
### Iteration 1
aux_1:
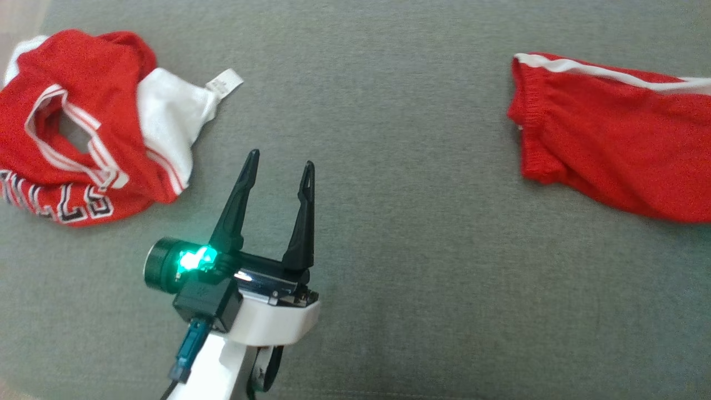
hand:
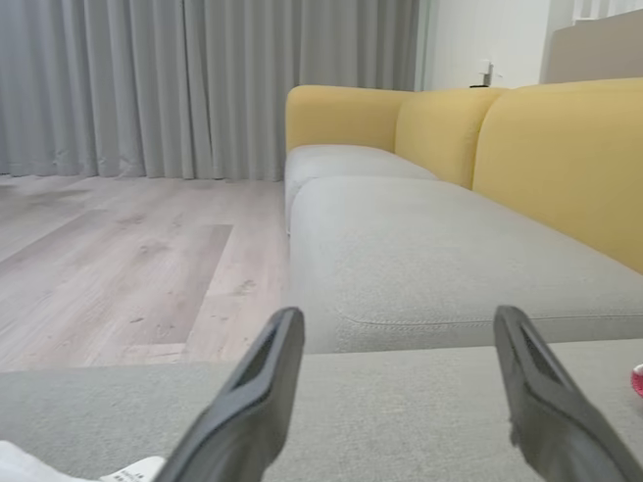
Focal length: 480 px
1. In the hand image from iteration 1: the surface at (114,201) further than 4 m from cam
no
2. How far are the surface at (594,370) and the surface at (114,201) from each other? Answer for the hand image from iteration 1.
2.84 m

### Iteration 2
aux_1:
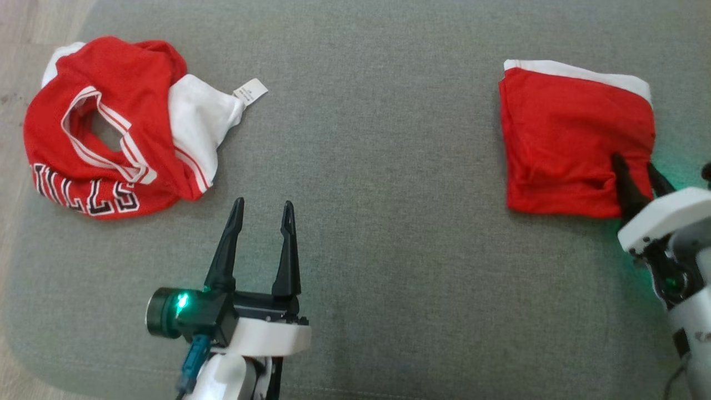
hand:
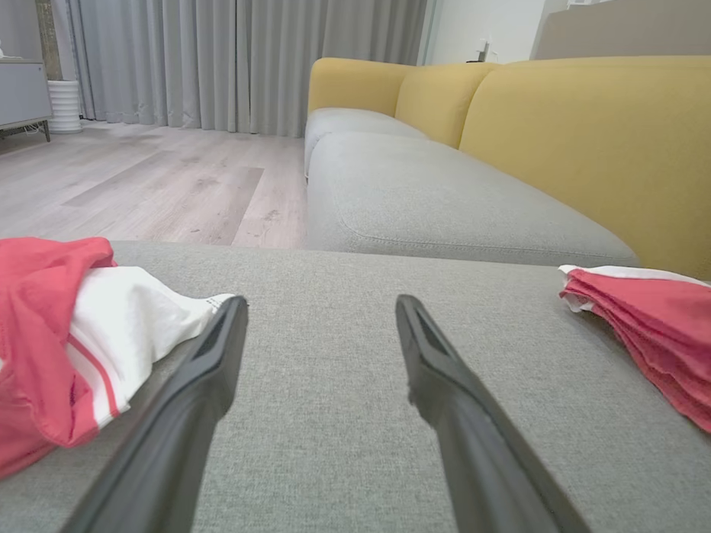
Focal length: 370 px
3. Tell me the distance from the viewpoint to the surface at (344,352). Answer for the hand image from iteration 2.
0.25 m
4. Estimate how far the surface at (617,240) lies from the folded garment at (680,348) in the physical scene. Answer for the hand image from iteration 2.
0.55 m
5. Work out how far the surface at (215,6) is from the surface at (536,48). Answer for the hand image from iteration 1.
2.37 m
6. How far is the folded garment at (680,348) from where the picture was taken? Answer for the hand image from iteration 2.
0.26 m
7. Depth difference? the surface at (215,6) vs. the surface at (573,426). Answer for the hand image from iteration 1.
3.38 m
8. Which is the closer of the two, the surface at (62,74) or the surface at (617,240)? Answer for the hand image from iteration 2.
the surface at (617,240)
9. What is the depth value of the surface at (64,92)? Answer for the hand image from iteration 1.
3.49 m
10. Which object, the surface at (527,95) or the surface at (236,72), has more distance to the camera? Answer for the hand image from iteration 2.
the surface at (236,72)
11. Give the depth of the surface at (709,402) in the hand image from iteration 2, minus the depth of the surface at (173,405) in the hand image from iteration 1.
-0.11 m
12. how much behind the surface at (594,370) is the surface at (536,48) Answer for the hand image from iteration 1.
1.44 m
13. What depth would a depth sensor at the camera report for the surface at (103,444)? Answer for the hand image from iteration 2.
0.17 m
